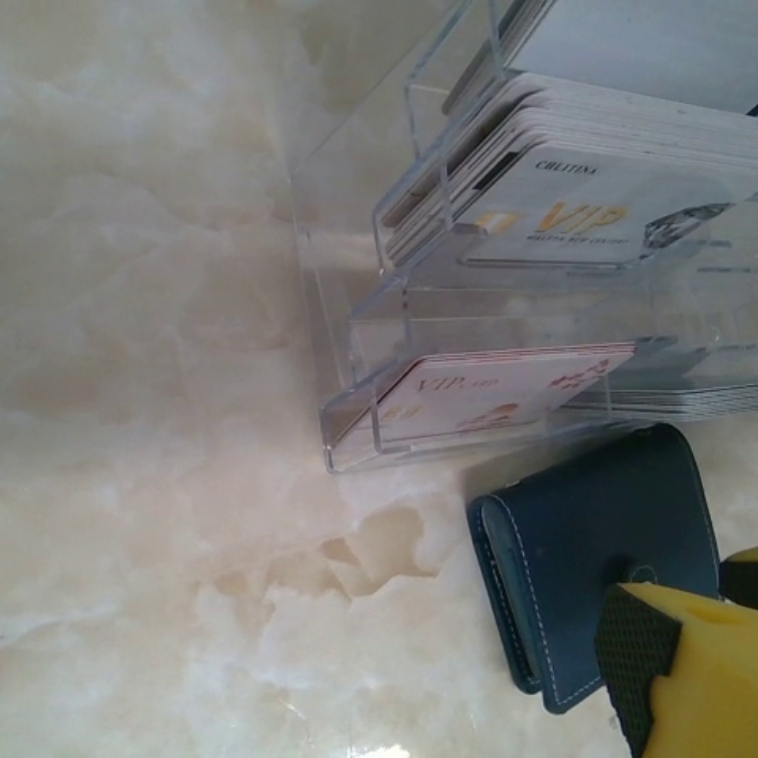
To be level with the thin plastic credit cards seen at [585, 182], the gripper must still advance 7.8 cm.
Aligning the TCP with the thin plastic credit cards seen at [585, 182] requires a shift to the right.
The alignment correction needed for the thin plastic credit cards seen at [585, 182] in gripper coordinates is 6.6 cm right and 5.2 cm up.
